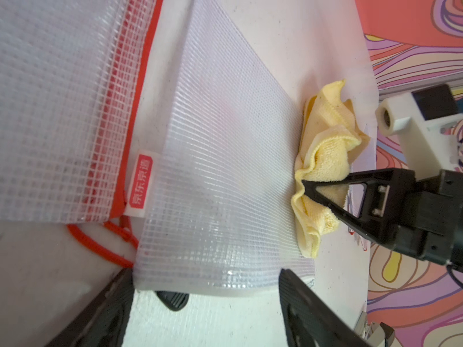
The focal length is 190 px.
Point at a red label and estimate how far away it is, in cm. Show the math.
Location: (141, 185)
Edge pixels: (133, 216), (148, 151)
Size in pixels = sqrt((148 - 133)^2 + (216 - 151)^2) = 67 px
True size: about 3.2 cm
Depth = focal length * true size / size in pixels = 190 * 3.2 / 67 = 9.1 cm
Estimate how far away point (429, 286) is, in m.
0.516
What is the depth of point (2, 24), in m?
0.064
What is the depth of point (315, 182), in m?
0.205
